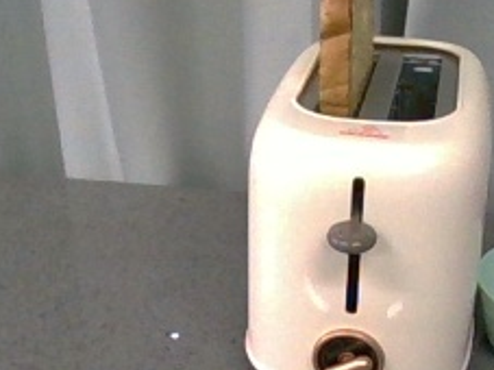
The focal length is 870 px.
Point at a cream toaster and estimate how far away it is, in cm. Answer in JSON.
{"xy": [366, 203], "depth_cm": 42.9}
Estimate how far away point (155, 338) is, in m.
0.571
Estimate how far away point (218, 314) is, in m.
0.599
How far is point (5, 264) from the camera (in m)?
0.658
